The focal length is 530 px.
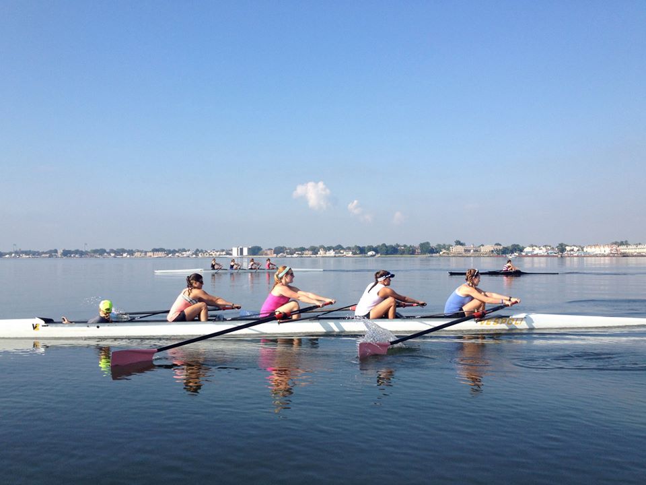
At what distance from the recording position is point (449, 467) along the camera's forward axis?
587 cm

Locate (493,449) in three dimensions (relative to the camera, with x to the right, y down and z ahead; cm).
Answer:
(204, 247, 632)

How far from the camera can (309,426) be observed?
7195mm

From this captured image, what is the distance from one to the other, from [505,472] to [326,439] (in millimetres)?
2174

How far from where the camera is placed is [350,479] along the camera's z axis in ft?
18.4

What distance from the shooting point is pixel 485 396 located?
851 cm

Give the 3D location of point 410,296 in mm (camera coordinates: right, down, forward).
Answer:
(5235, 3189, 31578)

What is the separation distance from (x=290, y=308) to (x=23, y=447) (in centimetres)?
811

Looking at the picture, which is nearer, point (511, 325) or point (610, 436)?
point (610, 436)

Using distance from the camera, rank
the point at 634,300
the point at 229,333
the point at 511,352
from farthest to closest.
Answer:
the point at 634,300 > the point at 229,333 > the point at 511,352

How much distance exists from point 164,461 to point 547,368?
7.64 metres

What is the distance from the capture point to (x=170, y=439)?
680 cm

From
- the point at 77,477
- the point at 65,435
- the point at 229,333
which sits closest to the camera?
the point at 77,477

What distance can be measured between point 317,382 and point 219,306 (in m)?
5.57

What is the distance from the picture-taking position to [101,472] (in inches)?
229

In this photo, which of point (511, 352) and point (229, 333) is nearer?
point (511, 352)

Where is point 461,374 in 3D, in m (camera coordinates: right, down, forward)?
(2.63, 2.50, 10.09)

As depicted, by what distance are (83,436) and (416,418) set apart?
447 cm

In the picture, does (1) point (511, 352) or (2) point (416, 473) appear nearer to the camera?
(2) point (416, 473)

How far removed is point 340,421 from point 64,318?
10703 mm

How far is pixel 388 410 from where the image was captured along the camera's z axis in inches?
309

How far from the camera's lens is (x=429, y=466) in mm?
5906

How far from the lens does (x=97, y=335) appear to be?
14.4 meters
